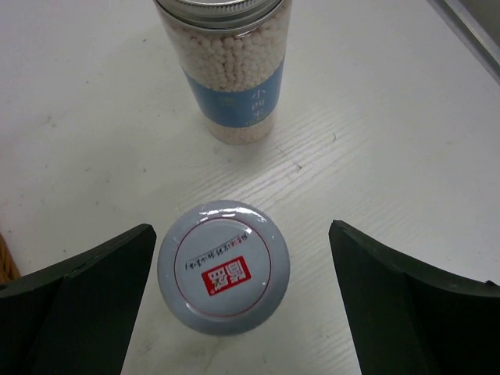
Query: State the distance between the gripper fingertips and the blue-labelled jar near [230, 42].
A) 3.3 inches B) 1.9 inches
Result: A) 3.3 inches
